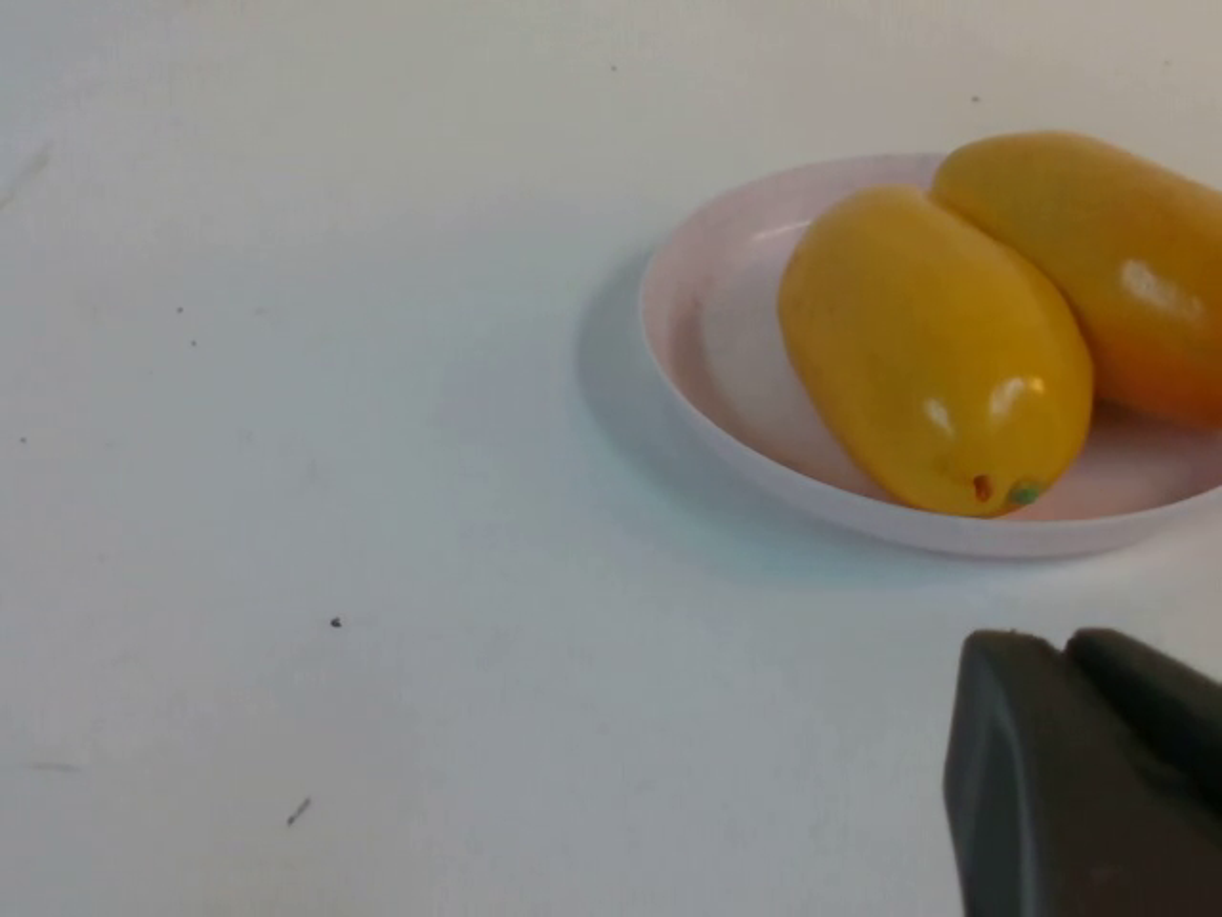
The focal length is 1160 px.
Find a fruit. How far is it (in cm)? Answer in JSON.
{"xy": [940, 354], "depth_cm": 26.2}
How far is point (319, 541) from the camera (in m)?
0.295
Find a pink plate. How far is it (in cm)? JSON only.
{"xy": [1142, 476], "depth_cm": 29.3}
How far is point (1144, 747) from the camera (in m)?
0.089
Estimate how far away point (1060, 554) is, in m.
0.288
